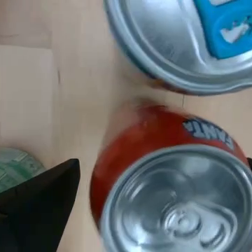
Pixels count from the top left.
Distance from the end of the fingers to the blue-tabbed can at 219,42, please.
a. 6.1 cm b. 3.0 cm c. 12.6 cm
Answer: a
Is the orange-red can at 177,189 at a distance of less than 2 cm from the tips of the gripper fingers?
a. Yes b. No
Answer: b
